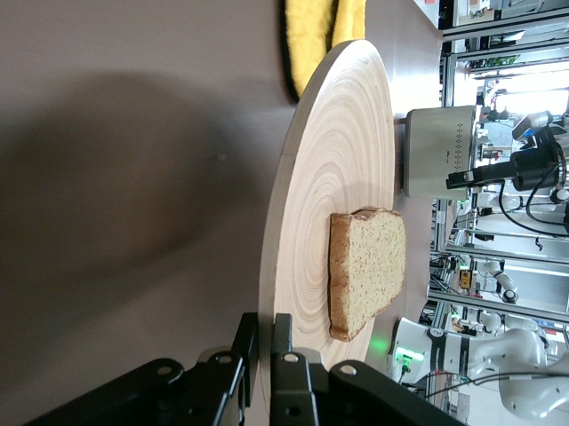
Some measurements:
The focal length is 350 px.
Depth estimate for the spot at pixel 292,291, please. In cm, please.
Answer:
The estimated depth of the spot at pixel 292,291 from the camera is 20.8 centimetres.
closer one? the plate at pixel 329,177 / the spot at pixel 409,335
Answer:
Of the plate at pixel 329,177 and the spot at pixel 409,335, the shallower in depth is the plate at pixel 329,177.
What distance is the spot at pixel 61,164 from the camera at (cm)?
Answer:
The estimated depth of the spot at pixel 61,164 from the camera is 20.0 centimetres.
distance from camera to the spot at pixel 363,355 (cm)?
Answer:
In camera coordinates, the spot at pixel 363,355 has a depth of 34.7 centimetres.
